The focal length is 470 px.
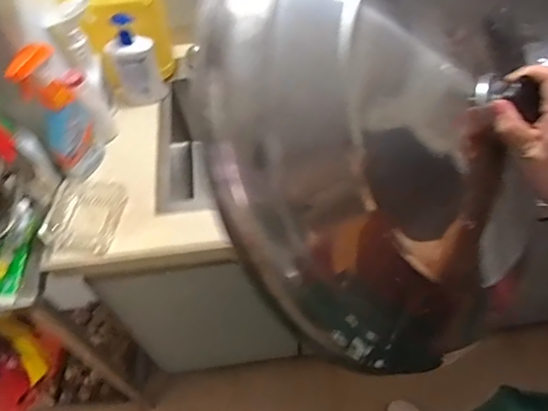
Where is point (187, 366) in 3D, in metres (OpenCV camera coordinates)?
(-0.258, 0.480, 1.388)

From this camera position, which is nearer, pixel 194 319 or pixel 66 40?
pixel 66 40

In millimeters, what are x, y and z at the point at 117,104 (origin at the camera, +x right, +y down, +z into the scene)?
(-353, -226, 1048)

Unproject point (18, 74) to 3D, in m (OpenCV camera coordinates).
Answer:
(-0.391, -0.201, 0.714)

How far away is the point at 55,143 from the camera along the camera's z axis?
84.5cm

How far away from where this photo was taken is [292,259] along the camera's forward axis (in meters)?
0.381

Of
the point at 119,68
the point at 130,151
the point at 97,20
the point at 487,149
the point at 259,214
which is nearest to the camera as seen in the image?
the point at 259,214

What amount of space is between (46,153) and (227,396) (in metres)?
0.956

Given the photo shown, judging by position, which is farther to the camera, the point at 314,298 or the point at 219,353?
the point at 219,353

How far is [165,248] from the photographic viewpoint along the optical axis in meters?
0.825

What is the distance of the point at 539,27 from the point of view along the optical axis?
3.391ft

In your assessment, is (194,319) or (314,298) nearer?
(314,298)

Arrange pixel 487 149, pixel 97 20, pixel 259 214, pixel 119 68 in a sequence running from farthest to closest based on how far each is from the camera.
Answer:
pixel 119 68
pixel 97 20
pixel 487 149
pixel 259 214

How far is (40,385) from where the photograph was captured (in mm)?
1335

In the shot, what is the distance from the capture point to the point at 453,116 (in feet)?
1.983

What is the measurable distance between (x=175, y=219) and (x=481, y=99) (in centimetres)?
58.0

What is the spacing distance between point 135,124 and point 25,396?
2.708 ft

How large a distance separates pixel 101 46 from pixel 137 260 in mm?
441

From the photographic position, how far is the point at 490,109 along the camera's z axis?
1.316ft

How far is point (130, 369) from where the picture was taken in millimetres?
1409

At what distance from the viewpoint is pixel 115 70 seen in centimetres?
98.2

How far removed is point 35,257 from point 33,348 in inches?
26.38

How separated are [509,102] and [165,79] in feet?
2.526
